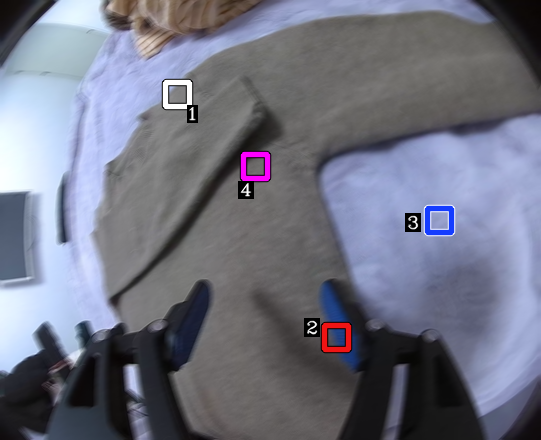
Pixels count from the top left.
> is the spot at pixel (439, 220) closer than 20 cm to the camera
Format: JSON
{"estimate": true}
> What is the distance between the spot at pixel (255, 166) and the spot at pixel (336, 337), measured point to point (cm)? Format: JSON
{"estimate_cm": 12.1}
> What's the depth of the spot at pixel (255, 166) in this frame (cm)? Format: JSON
{"estimate_cm": 14.5}
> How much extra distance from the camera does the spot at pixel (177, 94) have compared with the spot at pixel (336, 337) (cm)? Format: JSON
{"estimate_cm": 11.3}
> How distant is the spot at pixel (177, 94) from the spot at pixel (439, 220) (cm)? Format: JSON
{"estimate_cm": 28.2}
